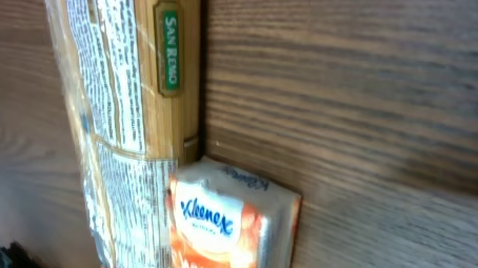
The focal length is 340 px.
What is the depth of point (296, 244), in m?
0.14
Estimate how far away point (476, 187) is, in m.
0.09
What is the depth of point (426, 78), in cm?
9.3
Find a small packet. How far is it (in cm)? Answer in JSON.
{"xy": [235, 212], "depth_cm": 12.4}
